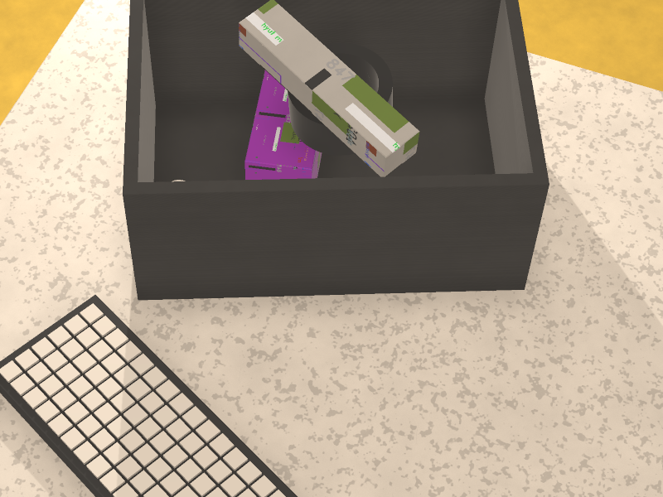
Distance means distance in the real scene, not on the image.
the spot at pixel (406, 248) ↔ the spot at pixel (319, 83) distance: 0.2 meters
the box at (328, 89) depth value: 1.4 meters
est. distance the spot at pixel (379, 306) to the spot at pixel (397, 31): 0.3 meters
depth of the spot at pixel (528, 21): 2.9 meters
